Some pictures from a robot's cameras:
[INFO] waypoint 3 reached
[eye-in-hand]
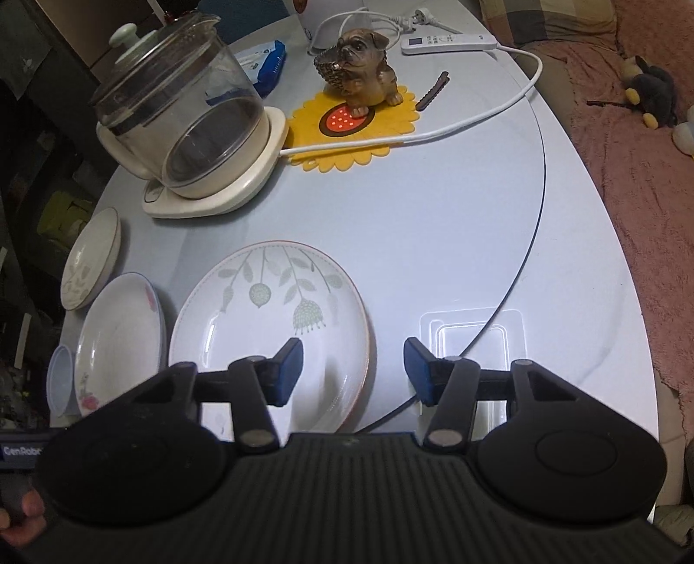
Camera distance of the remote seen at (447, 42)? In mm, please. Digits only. 387
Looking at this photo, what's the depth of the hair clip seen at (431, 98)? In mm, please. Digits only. 349
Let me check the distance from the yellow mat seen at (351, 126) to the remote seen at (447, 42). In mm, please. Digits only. 227
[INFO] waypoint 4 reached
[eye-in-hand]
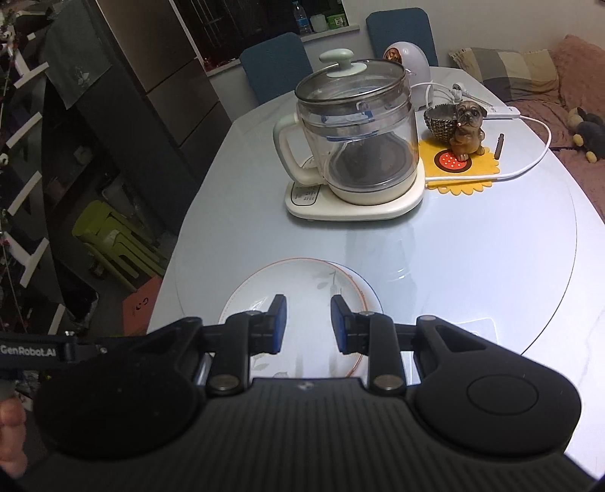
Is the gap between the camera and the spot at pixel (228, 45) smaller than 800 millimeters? No
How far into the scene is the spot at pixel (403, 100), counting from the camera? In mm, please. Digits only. 300
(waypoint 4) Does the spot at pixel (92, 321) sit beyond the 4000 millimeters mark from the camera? No
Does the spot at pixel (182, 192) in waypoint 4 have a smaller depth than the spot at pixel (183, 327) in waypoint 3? No
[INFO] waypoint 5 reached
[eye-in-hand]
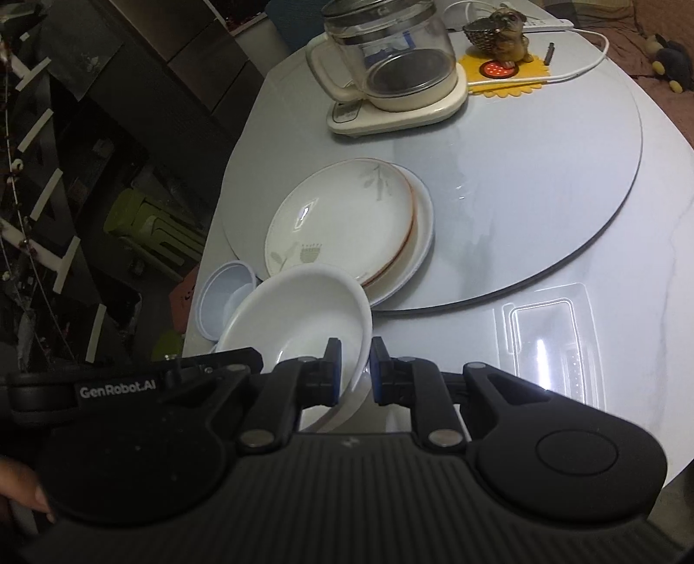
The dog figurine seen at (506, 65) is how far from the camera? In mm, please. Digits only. 420
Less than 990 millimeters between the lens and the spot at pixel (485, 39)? Yes
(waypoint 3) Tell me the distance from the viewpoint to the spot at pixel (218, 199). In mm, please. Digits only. 326
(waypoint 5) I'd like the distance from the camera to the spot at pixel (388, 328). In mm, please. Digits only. 346
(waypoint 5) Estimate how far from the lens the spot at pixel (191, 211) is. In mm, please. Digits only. 1968
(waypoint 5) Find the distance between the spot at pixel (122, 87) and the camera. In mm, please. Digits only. 1078
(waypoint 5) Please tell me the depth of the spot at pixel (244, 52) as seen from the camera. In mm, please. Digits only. 1469
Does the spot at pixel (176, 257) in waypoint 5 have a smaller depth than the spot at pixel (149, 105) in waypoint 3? No
